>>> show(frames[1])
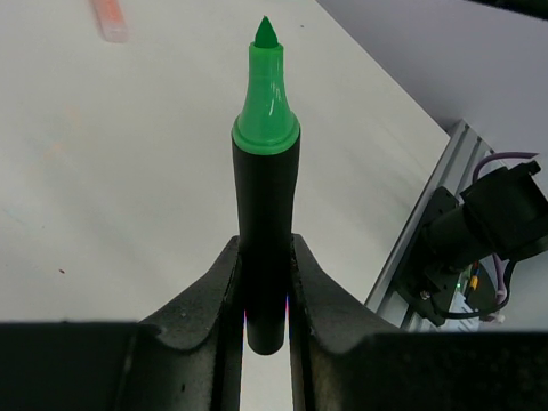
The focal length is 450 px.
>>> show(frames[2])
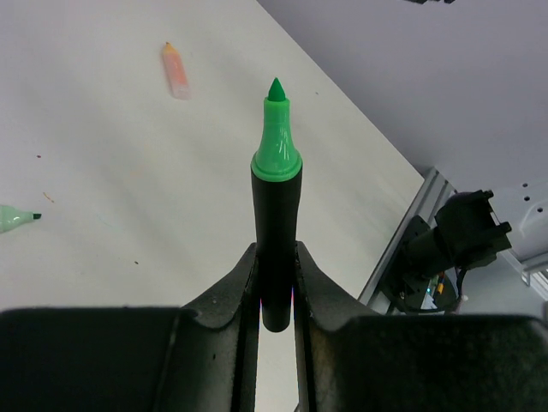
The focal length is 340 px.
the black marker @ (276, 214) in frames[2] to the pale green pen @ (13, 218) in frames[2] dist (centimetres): 26.9
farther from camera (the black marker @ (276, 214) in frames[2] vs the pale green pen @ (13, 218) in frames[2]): pale green pen
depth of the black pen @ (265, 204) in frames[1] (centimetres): 11.2
